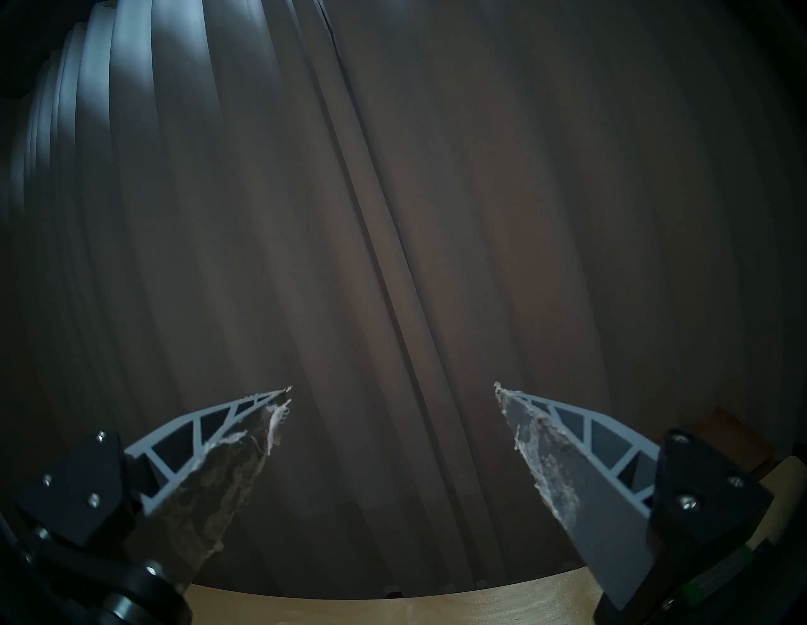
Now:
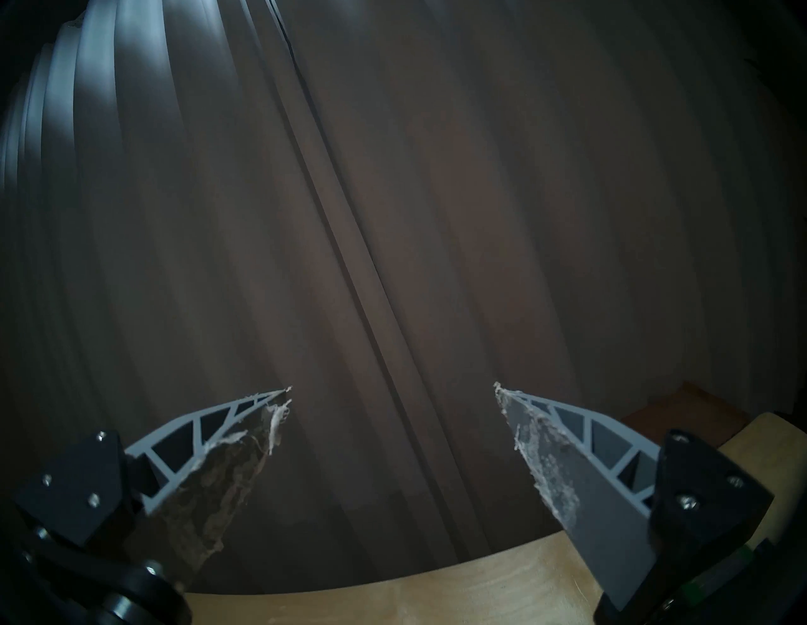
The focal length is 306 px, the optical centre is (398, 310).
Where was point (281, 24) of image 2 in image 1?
[323, 12]
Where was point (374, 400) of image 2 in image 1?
[399, 404]
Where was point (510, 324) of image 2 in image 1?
[547, 337]
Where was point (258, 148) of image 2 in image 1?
[297, 140]
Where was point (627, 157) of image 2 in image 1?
[679, 168]
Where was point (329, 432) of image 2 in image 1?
[351, 430]
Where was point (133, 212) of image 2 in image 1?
[169, 199]
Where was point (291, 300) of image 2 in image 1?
[322, 296]
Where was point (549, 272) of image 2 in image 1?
[592, 284]
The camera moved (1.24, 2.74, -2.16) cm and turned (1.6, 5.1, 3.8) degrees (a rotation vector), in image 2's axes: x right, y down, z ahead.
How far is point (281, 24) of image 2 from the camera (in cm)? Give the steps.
Same point in image 1: (323, 12)
Lens distortion: too large to triangulate
Depth by eye ≈ 69.6 cm
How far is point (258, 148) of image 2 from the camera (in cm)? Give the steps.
Same point in image 1: (297, 140)
Lens distortion: too large to triangulate
Depth by eye ≈ 72.3 cm
